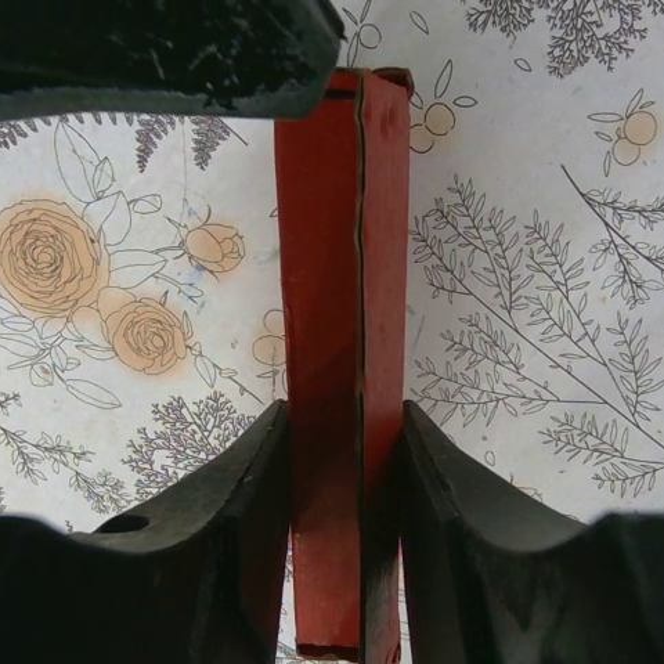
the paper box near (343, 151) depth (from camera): 10.2 centimeters
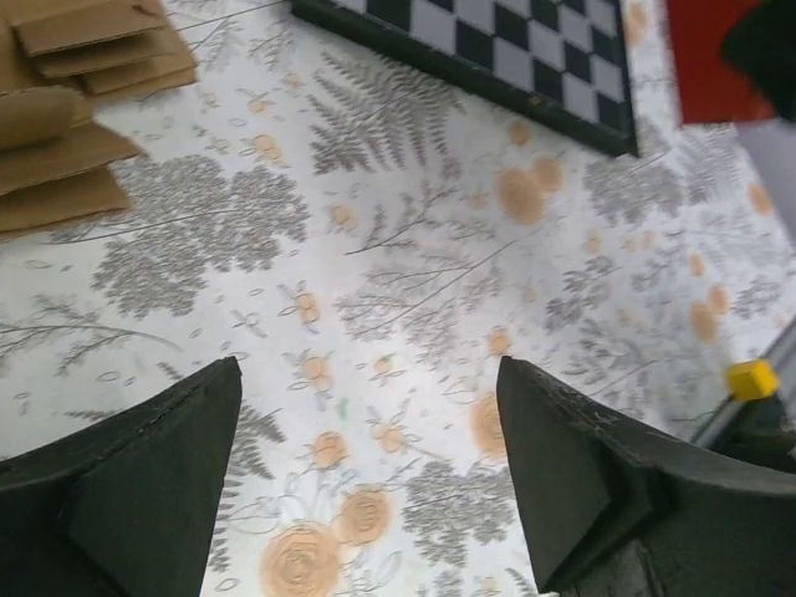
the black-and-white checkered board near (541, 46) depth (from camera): 42.6 centimeters
